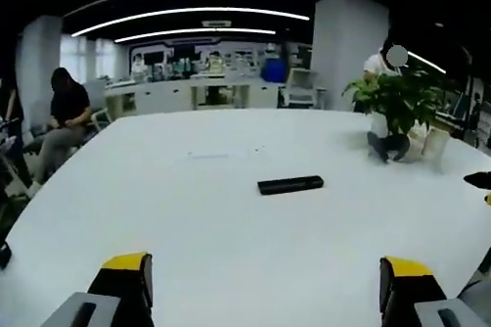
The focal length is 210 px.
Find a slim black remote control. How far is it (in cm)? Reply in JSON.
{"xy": [290, 185], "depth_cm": 43.5}
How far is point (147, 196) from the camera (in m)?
0.374
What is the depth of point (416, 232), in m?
0.308
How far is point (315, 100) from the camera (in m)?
2.819
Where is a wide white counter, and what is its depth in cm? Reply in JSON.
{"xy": [239, 264], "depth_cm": 25.9}
